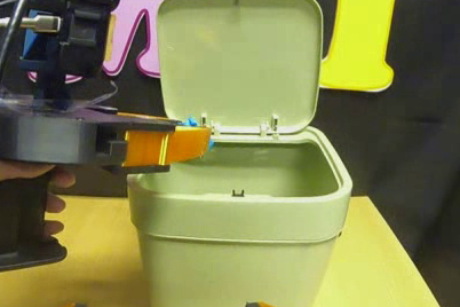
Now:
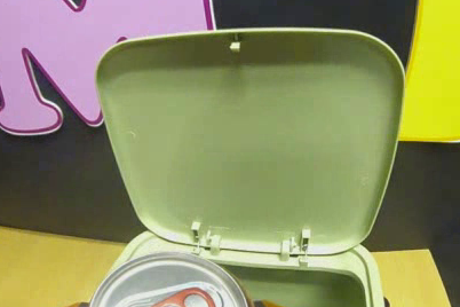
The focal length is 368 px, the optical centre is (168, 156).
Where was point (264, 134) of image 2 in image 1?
[250, 48]
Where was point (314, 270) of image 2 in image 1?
[283, 144]
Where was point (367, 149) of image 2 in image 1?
[307, 55]
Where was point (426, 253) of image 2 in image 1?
[367, 200]
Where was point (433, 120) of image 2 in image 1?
[352, 73]
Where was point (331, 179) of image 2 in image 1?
[288, 75]
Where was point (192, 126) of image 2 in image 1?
[210, 44]
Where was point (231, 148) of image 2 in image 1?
[231, 57]
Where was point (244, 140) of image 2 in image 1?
[239, 52]
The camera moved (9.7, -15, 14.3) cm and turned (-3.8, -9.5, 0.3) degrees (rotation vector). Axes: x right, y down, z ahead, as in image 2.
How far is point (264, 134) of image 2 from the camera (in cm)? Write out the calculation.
Match in image 1: (250, 48)
Lens distortion: too large to triangulate
Depth by eye ≈ 22.2 cm
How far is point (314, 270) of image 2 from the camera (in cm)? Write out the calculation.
Match in image 1: (283, 144)
Lens distortion: too large to triangulate
Depth by eye ≈ 26.2 cm
